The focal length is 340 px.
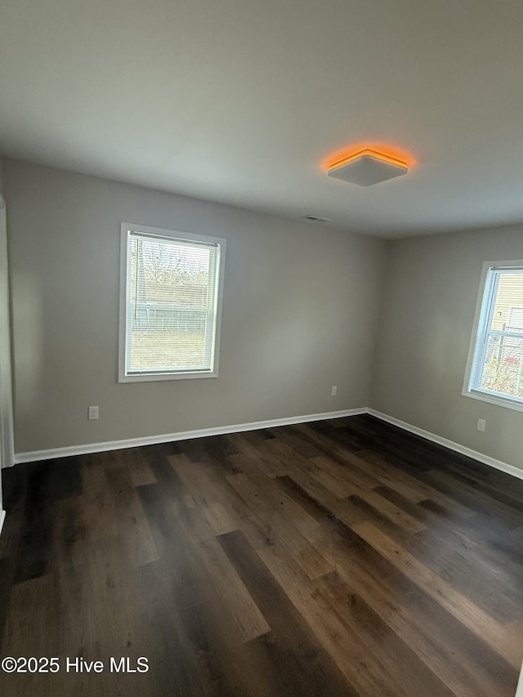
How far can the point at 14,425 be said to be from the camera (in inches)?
111

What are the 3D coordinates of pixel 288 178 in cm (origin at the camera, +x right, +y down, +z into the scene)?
(20, -128, 255)

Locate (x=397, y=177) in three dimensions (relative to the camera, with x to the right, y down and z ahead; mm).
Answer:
(938, -1178, 2340)

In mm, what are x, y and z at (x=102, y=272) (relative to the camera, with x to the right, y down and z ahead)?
(-1403, -671, 2996)

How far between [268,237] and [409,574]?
3.21 m

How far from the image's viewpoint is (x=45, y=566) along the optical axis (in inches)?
72.7

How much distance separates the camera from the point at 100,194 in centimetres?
291

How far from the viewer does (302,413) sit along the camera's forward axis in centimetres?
441

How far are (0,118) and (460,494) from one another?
13.8 ft

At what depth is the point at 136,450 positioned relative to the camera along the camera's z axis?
327 cm

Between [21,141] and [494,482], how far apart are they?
4.68 meters

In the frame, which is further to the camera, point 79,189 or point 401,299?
point 401,299

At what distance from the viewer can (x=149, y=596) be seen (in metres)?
1.72

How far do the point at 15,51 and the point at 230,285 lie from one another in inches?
94.6

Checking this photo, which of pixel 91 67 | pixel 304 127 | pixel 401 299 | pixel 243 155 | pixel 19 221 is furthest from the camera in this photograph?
pixel 401 299

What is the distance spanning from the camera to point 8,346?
2699mm

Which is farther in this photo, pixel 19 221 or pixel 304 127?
pixel 19 221

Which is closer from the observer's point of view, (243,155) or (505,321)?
(243,155)

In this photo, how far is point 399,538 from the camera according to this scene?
2305 mm

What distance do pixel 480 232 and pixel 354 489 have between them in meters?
3.00

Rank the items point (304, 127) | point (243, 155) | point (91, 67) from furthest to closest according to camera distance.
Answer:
point (243, 155) > point (304, 127) > point (91, 67)

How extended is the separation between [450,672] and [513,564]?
40.8 inches

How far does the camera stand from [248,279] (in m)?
3.70
